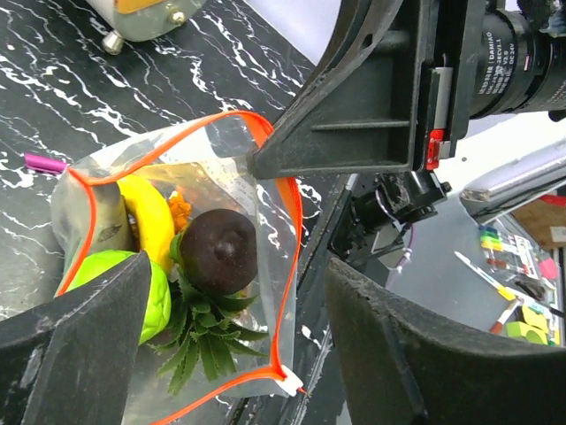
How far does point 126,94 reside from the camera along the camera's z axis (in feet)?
1.559

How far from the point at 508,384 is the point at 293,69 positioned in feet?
2.304

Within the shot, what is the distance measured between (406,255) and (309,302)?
0.736ft

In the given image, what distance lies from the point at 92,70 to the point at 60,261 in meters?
0.254

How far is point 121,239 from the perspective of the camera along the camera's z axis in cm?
20.4

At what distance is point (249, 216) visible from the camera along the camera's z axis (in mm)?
207

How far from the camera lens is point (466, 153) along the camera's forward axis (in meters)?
0.503

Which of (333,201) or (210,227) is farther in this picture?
(333,201)

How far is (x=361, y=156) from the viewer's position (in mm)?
205

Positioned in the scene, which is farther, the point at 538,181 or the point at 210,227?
the point at 538,181

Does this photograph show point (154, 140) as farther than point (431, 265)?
No

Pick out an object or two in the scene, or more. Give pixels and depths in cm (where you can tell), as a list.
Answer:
- dark round fruit (218,251): 19.4 cm
- thin purple pen (44,162): 37.4 cm
- yellow banana (148,216): 20.8 cm
- lime-green fruit (156,296)

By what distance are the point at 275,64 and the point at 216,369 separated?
577 mm

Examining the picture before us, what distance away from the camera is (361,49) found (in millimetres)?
184

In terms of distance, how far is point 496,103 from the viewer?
0.709 feet

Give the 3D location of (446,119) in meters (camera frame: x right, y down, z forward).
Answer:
(0.079, -0.045, 0.195)

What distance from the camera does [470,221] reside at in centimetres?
82.3

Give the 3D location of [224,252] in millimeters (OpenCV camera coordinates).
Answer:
(-31, 21, 195)
